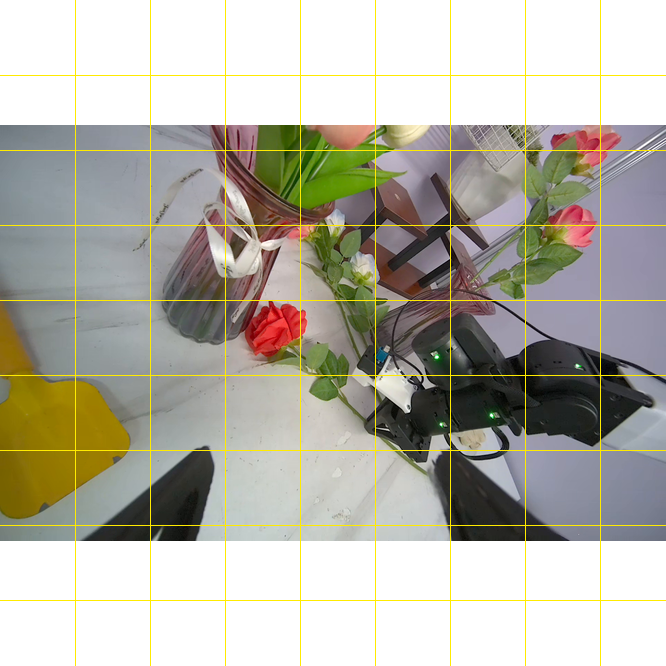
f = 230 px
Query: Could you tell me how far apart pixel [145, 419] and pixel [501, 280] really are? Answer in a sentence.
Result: The direct distance between pixel [145, 419] and pixel [501, 280] works out to 21.8 inches.
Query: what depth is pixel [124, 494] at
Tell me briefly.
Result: The depth of pixel [124, 494] is 7.9 inches.
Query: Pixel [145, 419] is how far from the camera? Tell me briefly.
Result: The camera is separated from pixel [145, 419] by 9.1 inches.
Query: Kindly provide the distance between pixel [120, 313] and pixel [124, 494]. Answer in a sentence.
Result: Measured point to point, pixel [120, 313] and pixel [124, 494] are 6.6 inches apart.
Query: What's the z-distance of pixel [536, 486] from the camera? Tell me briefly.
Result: In camera coordinates, pixel [536, 486] has a depth of 24.7 inches.
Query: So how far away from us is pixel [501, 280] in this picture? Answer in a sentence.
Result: The distance between the camera and pixel [501, 280] comes out to 16.6 inches.
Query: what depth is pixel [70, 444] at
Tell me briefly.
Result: In camera coordinates, pixel [70, 444] has a depth of 7.4 inches.
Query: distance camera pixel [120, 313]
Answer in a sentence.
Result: Relative to the camera, pixel [120, 313] sits at a depth of 10.0 inches.
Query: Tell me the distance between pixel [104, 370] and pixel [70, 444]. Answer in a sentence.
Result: Measured point to point, pixel [104, 370] and pixel [70, 444] are 2.5 inches apart.
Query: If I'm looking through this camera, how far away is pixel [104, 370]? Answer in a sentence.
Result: From the viewpoint of this photo, pixel [104, 370] is 8.9 inches away.
